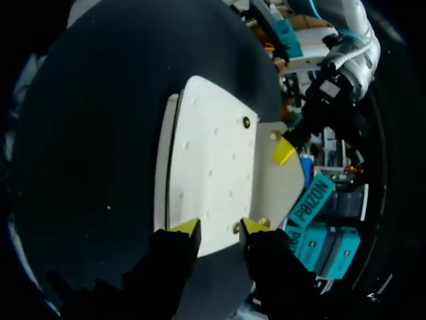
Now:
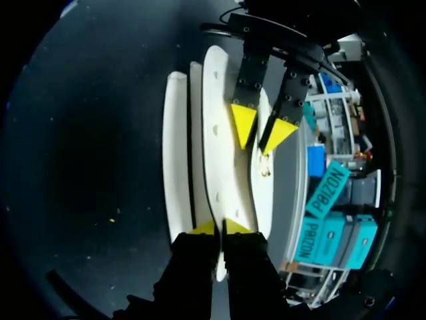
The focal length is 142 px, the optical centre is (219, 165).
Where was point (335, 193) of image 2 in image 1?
[319, 204]
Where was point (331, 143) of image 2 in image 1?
[323, 155]
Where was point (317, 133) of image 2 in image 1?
[309, 144]
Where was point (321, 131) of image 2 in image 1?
[314, 142]
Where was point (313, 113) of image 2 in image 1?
hidden
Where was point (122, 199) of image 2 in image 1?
[117, 192]
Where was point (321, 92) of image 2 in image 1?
hidden
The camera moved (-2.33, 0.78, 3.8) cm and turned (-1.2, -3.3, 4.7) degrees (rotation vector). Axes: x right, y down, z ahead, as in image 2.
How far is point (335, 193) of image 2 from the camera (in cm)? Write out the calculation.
Same point in image 1: (319, 204)
Lens distortion: too large to triangulate
Estimated depth: about 60.6 cm
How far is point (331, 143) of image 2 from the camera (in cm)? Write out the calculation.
Same point in image 1: (323, 155)
Lens distortion: too large to triangulate
Estimated depth: about 189.1 cm
